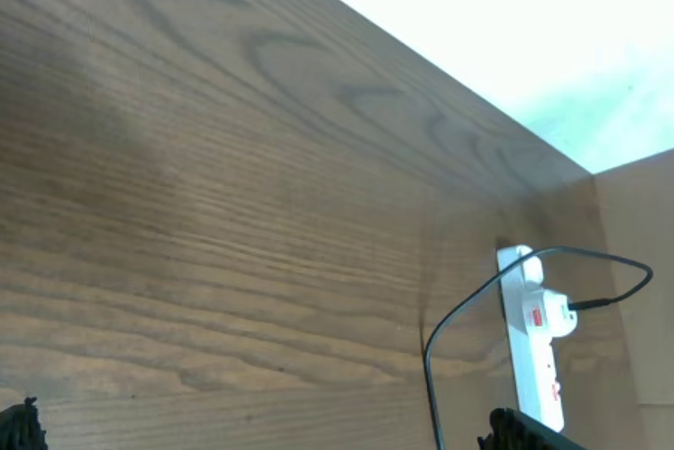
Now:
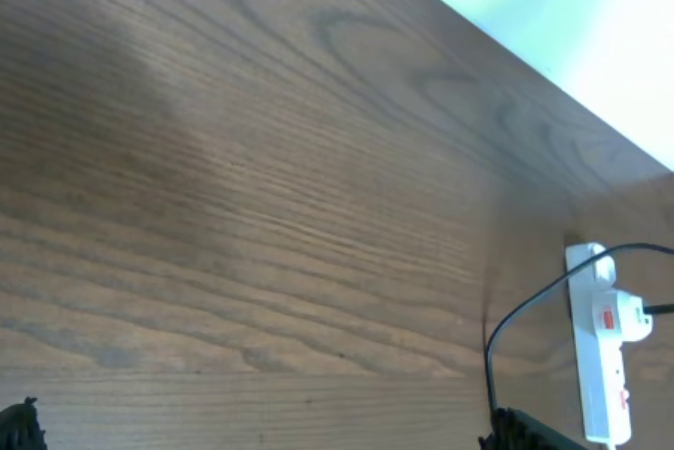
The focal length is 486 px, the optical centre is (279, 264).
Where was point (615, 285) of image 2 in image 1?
[542, 284]
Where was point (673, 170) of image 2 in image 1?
[593, 173]
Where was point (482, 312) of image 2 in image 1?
[419, 317]
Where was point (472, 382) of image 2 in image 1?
[412, 386]
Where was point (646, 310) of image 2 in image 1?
[571, 307]
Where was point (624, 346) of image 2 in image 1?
[554, 341]
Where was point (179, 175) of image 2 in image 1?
[106, 199]
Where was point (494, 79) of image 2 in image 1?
[422, 93]
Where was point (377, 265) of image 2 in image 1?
[313, 279]
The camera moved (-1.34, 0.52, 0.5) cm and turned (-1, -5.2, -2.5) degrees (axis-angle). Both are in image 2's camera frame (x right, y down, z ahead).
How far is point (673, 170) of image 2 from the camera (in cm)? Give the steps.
Match in image 1: (593, 173)
Lens distortion: small
With the camera's turn undone = (593, 173) rotated by (1, 5.2, 2.5) degrees = (665, 174)
Shift in x = 665 − 673 = -8 px, too small to triangulate
Depth ≈ 81.2 cm
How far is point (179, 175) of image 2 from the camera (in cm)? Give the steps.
Match in image 1: (106, 199)
Lens distortion: small
With the camera's turn undone = (106, 199) rotated by (1, 5.2, 2.5) degrees = (157, 186)
Shift in x = 157 − 179 = -22 px
Pixels from centre = 157 − 279 = -122 px
Depth = (focal length × move right − pixels from centre × move ahead) / shift = (486 × (-1.34) − (-122) × 0.5) / (-22) = (-651.24 − (-61)) / (-22) = -590.24 / (-22) = 26.8 cm
